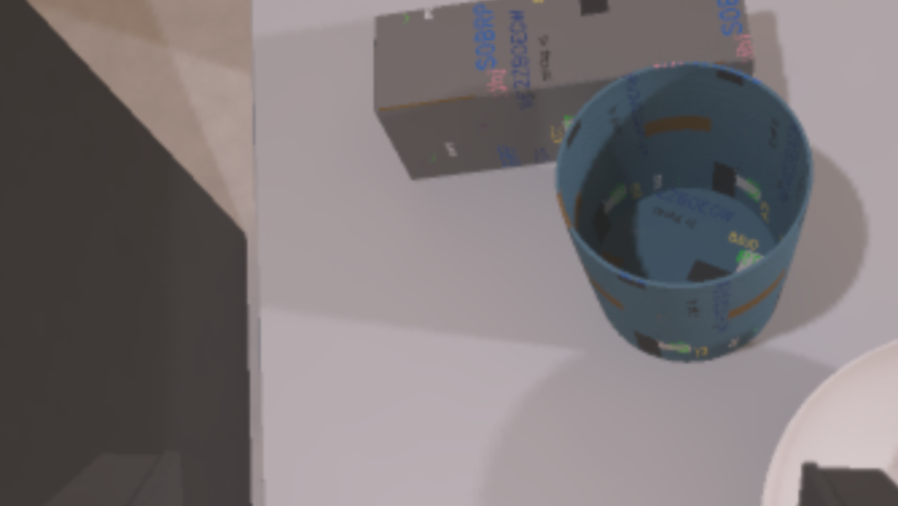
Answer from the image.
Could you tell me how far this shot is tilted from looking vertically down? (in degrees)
27

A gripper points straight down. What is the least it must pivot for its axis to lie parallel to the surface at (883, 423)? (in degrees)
44

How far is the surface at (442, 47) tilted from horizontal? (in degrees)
0

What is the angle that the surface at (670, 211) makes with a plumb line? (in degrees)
90

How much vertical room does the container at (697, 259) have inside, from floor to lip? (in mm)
89

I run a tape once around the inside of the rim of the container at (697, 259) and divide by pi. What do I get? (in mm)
84

